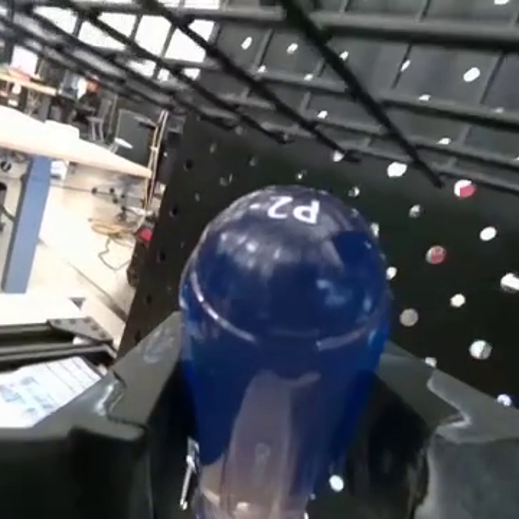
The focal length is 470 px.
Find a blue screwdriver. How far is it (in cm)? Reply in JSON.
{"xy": [286, 325], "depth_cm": 6.5}
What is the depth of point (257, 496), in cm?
8.4
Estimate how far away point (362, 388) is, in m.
0.075
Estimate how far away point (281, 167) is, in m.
0.208
